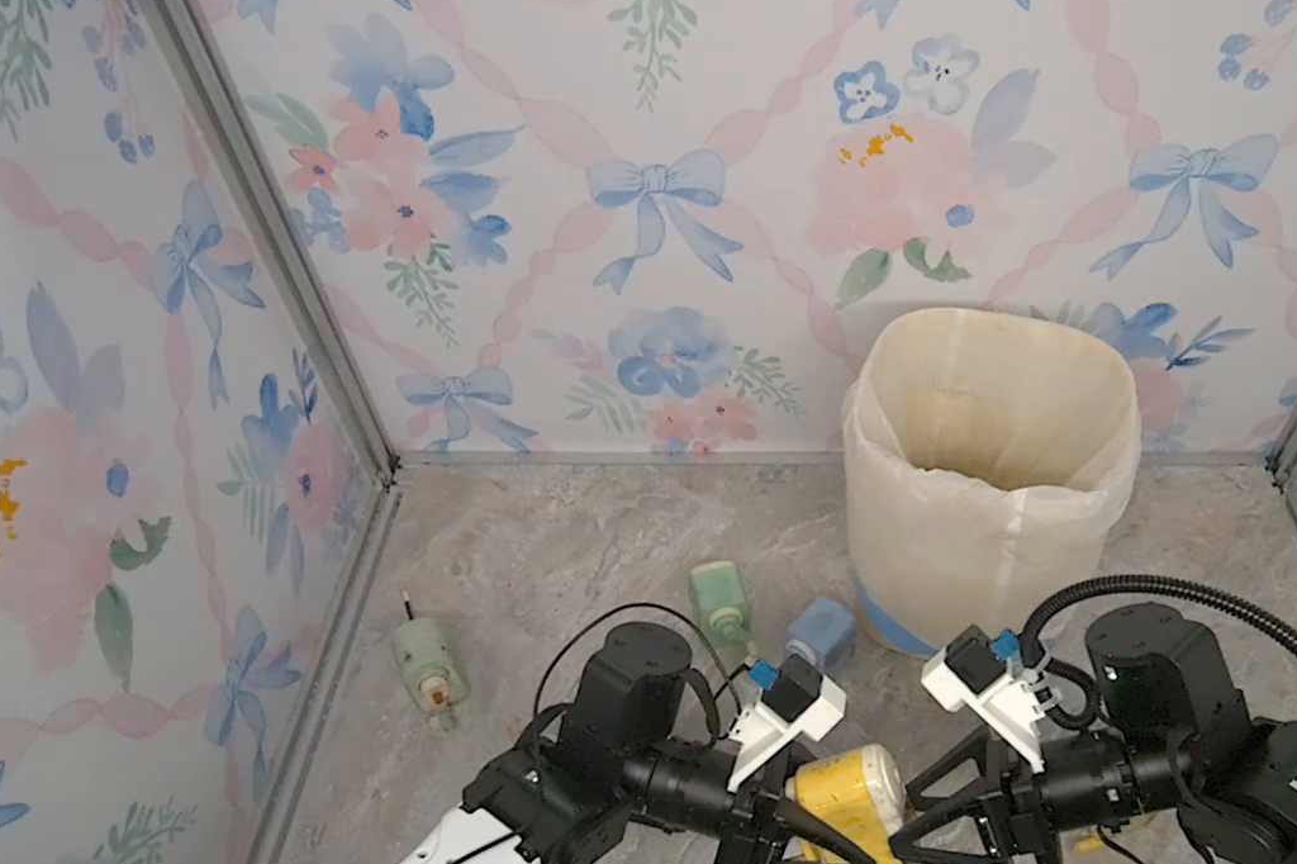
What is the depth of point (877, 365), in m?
0.911
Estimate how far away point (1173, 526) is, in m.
1.171
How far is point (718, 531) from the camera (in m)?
1.160
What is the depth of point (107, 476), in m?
0.752
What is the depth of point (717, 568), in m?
1.029
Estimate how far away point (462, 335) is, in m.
1.123
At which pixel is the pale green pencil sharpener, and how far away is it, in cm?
(431, 670), 94.3 cm
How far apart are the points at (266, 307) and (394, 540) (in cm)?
30.0
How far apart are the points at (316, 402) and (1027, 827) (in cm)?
95.2
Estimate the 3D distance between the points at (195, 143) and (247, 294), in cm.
14.8
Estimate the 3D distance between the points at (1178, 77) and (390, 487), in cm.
101.7
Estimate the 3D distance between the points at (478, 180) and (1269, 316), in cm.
89.8
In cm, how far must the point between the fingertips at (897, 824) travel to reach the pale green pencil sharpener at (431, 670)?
53.0
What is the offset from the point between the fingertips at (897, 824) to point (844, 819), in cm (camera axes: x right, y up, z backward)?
-3.7, 1.0, 2.5
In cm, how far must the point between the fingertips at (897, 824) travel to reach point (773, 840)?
9.1
